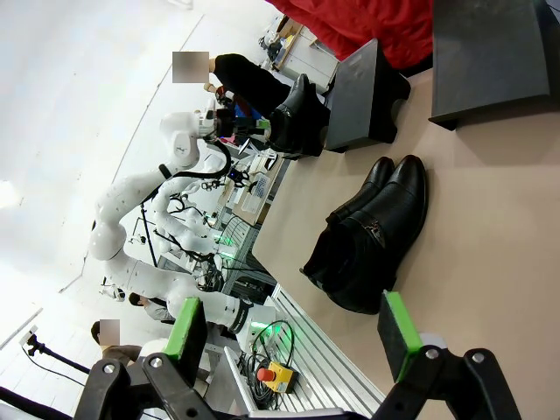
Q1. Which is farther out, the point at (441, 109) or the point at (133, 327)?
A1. the point at (133, 327)

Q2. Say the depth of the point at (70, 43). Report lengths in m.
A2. 3.4m

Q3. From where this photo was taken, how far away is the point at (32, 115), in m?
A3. 3.4m

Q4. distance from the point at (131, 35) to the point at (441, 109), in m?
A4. 4.7m

